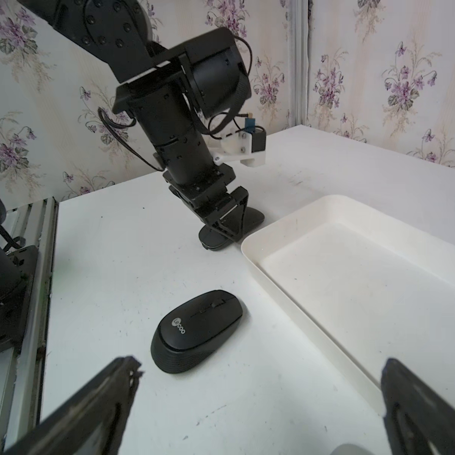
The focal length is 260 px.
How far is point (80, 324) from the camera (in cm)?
30.3
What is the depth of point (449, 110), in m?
0.527
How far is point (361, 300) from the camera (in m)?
0.283
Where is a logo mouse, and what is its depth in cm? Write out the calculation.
Position in the image: (199, 331)
Edges: (178, 306), (213, 352)
Apparent span = sqrt((213 - 178)**2 + (352 - 306)**2) = 58 px
Physical span ~ 5.9 cm
Depth = focal length * physical span / apparent span = 260 * 5.9 / 58 = 26.4 cm
